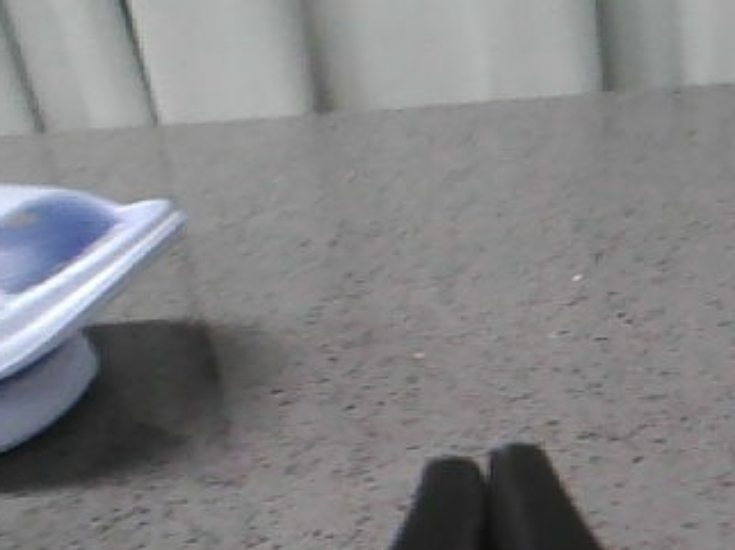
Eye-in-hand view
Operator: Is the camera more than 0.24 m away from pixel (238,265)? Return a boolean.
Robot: True
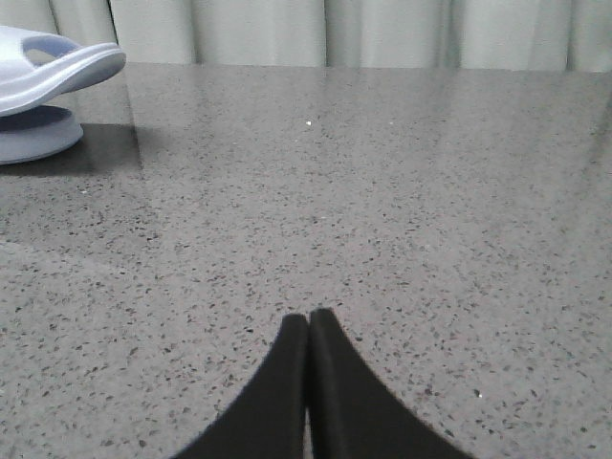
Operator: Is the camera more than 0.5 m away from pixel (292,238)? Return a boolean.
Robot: False
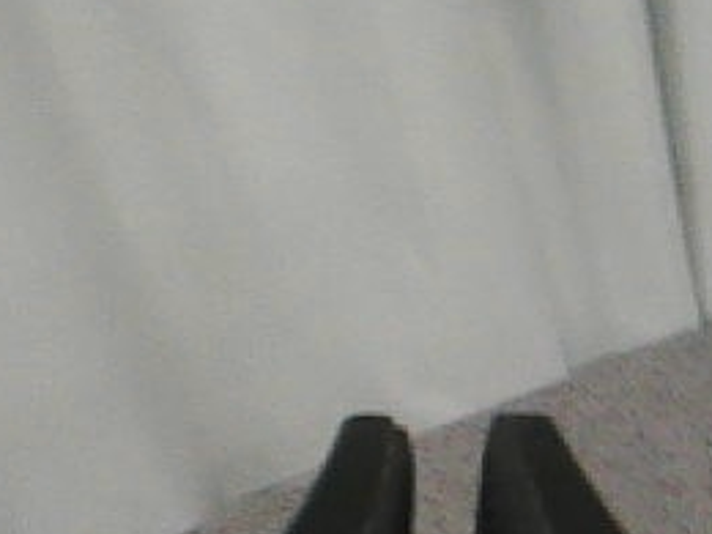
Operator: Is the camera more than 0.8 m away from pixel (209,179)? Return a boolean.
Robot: False
